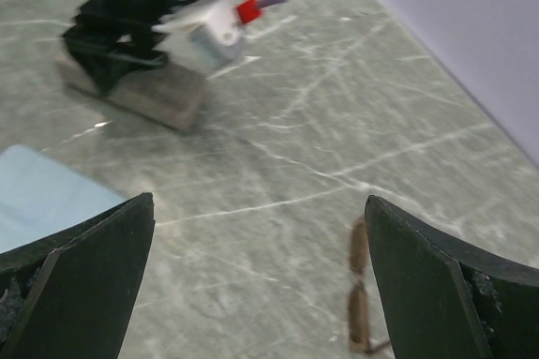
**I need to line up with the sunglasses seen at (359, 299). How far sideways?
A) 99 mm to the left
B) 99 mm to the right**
B

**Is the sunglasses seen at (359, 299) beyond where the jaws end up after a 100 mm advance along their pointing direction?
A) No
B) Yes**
A

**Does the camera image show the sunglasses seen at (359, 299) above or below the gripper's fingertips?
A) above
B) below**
B

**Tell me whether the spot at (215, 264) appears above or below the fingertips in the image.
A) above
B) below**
B

